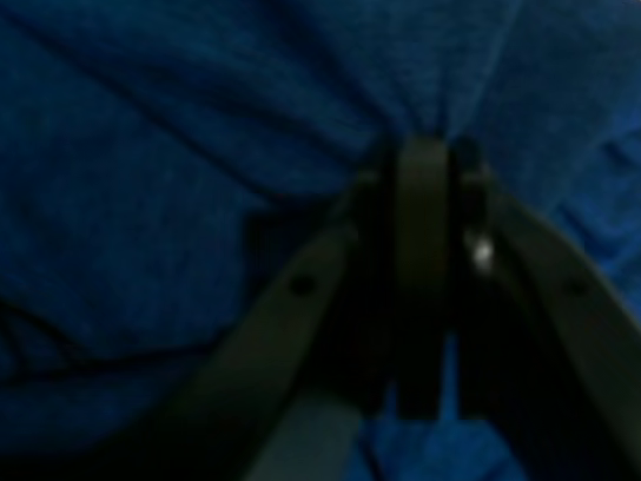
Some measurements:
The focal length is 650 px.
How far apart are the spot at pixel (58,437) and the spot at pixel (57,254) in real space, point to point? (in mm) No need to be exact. 44 mm
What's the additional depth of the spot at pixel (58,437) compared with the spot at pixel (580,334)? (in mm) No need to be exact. 93 mm
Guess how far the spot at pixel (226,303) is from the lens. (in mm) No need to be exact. 157 mm
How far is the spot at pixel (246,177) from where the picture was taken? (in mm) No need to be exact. 150 mm
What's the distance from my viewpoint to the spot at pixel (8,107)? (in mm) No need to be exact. 152 mm
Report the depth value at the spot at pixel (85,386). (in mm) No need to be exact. 162 mm
